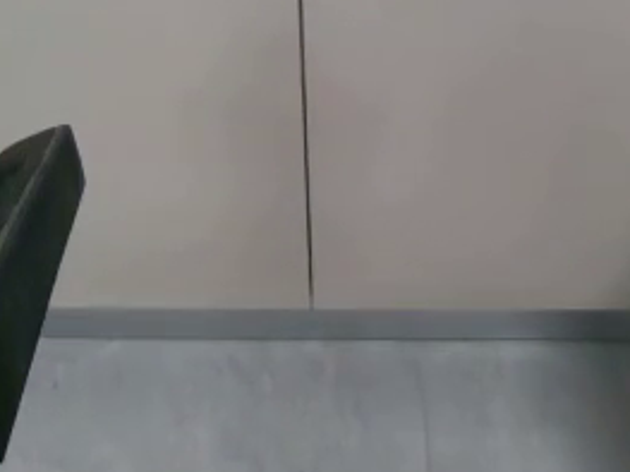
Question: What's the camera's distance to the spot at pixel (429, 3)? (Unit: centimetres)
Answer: 62 cm

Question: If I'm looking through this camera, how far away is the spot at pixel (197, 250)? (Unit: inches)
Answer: 32 in

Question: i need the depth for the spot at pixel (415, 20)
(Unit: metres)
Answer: 0.63 m

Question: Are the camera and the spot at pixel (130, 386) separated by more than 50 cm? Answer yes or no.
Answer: Yes

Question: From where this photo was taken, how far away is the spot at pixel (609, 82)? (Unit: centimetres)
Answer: 67 cm

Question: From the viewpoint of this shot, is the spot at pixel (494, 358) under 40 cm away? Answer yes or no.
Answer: No

